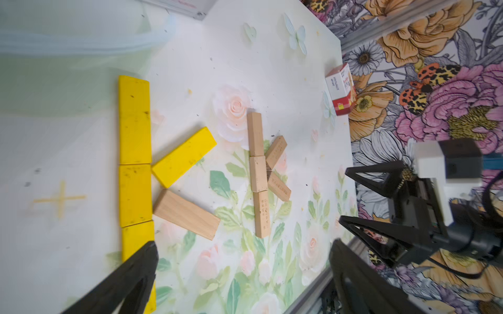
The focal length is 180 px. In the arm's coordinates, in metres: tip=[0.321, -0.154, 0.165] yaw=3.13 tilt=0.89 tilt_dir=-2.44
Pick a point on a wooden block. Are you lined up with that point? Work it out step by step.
Wooden block: pixel (175, 209)
Going straight down, the gripper lands at: (159, 205)
Offset right in the picture ≈ 0.018 m
Offset up in the picture ≈ -0.007 m
Picture right, in the arm's axes = (cos(yaw), sin(yaw)) = (cos(3.13), sin(3.13)) = (-1.000, 0.012)
Picture up, in the arm's axes = (-sin(yaw), cos(yaw)) = (-0.012, -1.000)
Move = offset right * picture right + offset up * picture up = 0.018 * (-1.000, 0.012) + (-0.007) * (-0.012, -1.000) = (-0.018, 0.007) m
Goal = tip + move = (0.321, -0.154) + (-0.018, 0.007) = (0.303, -0.147) m
Distance to move = sqrt((-0.018)^2 + 0.007^2) = 0.019 m
Lined up (within 0.02 m)? 0.019 < 0.02, so yes
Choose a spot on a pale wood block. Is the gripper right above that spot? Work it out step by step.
Pale wood block: pixel (261, 200)
Going straight down, the gripper lands at: (159, 205)
Offset right in the picture ≈ 0.169 m
Offset up in the picture ≈ -0.015 m, ignoring height (the point only appears above the landing spot because of the viewpoint)
Picture right, in the arm's axes = (cos(yaw), sin(yaw)) = (cos(3.13), sin(3.13)) = (-1.000, 0.012)
Picture up, in the arm's axes = (-sin(yaw), cos(yaw)) = (-0.012, -1.000)
Move = offset right * picture right + offset up * picture up = 0.169 * (-1.000, 0.012) + (-0.015) * (-0.012, -1.000) = (-0.169, 0.017) m
Goal = tip + move = (0.321, -0.154) + (-0.169, 0.017) = (0.152, -0.137) m
Distance to move = sqrt((-0.169)^2 + 0.017^2) = 0.170 m
Lined up (within 0.02 m)? 0.170 >= 0.02, so no
